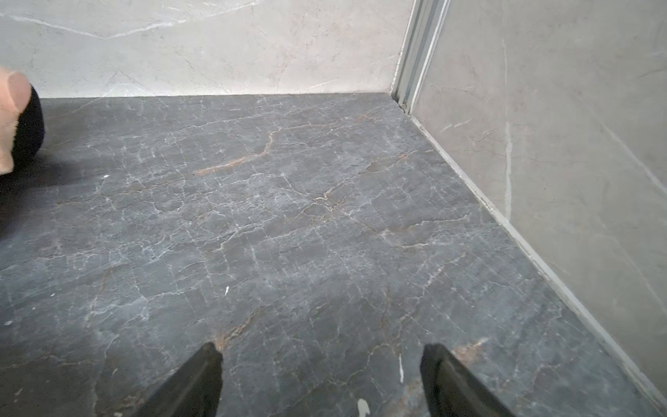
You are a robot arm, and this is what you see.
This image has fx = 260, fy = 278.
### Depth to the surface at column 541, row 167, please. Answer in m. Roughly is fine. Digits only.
0.29

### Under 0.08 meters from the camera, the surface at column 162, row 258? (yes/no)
no

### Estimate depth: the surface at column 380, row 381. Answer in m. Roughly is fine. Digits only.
0.16

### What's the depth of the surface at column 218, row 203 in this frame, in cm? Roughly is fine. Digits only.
24

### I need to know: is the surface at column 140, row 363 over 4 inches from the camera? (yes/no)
yes

